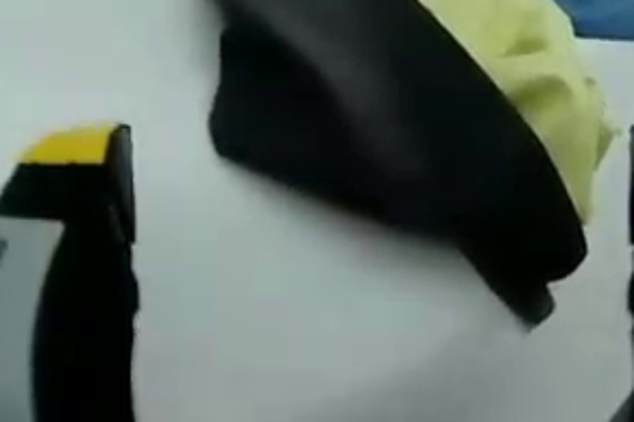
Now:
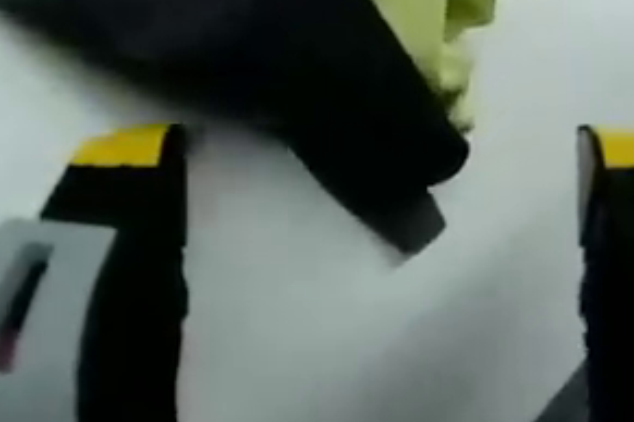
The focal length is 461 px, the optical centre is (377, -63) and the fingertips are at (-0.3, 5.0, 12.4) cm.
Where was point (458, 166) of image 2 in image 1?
[576, 262]
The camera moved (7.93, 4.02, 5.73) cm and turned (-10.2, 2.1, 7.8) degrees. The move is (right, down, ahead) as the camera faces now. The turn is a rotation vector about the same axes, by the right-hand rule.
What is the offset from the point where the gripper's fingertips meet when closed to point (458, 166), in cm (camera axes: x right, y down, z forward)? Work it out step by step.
Same point in image 1: (576, 262)
Lens distortion: too large to triangulate
Depth by eye ≈ 13.2 cm
Right of the camera ≈ 2.6 cm
Down from the camera ≈ 7.3 cm
Offset = (right, down, depth) − fingertips = (2.6, 7.3, 13.2) − (-0.3, 5.0, 12.4) = (2.9, 2.3, 0.8) cm
Would closing now pinch that exact spot? no
